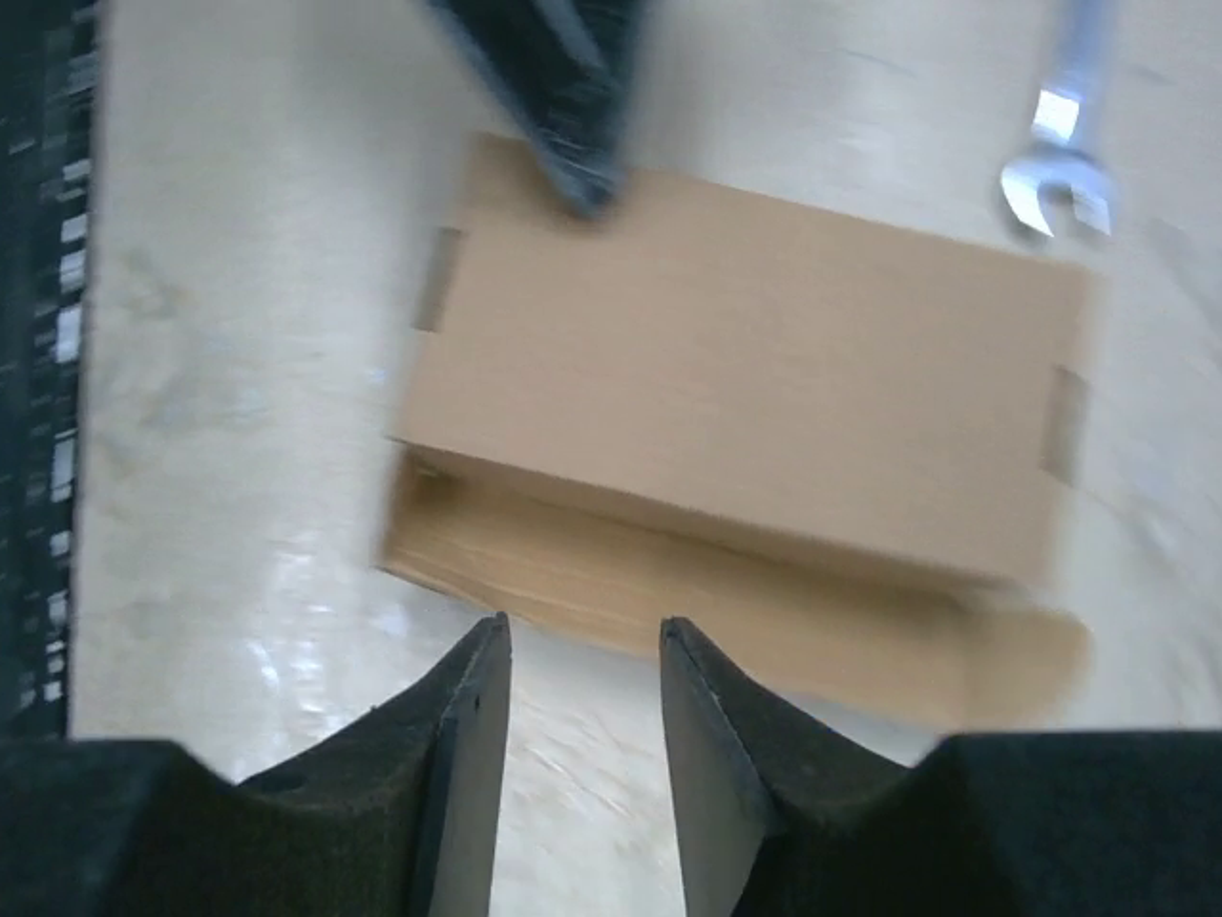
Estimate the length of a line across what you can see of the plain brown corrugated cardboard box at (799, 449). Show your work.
Actual span ≈ 17.7 cm
Edges: (418, 362), (1060, 509)
Span in the image = √((1060 - 418)² + (509 - 362)²) = 659 px
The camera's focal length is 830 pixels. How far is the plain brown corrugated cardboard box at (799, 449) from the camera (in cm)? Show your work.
Distance from the camera = focal length · actual span / span in the image = 830 · 17.7 / 659 = 22.3 cm
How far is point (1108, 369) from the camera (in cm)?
27.9
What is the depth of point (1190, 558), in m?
0.272
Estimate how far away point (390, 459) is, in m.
0.273
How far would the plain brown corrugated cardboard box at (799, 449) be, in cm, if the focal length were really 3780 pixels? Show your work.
Distance from the camera = focal length · actual span / span in the image = 3780 · 17.7 / 659 = 101.5 cm
